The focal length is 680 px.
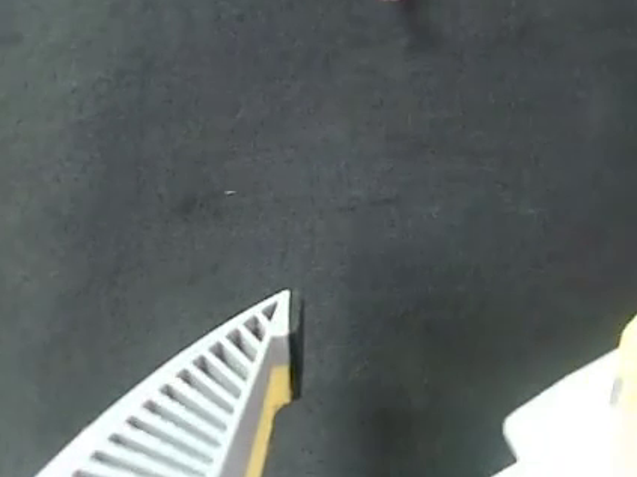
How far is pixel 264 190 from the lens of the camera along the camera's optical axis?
0.154 meters

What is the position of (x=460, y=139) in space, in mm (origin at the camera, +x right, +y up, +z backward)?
(32, 22, -150)

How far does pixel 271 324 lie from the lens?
11.6 cm

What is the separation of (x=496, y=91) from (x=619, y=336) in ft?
0.194

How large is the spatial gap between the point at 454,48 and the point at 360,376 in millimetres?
77

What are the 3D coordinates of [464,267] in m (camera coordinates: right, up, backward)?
(0.031, -0.006, -0.145)

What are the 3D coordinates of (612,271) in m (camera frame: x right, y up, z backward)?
(0.061, -0.007, -0.141)

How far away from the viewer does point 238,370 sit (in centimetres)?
10.9

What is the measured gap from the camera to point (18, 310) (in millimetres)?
156

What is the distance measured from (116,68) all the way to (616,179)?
0.118 metres

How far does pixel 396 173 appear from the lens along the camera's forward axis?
0.151 m

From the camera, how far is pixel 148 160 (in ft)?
0.522

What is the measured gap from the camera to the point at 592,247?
0.142 meters

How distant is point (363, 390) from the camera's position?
14.3 centimetres

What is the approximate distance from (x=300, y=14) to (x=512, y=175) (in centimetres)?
6.3

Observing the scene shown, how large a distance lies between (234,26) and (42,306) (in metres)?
0.078

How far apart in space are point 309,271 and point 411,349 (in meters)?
0.028

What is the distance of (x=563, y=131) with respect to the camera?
148mm
